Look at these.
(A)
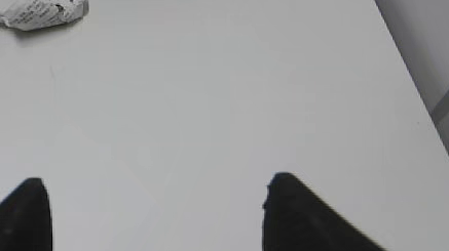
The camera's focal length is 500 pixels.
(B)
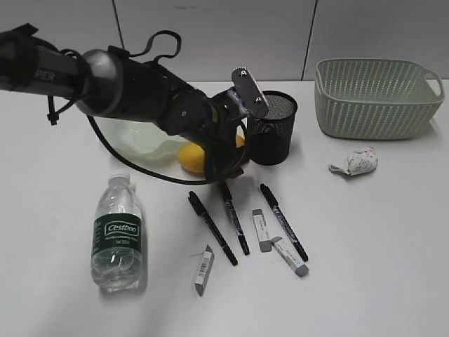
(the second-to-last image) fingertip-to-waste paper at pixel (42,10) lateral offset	left 9.8 cm
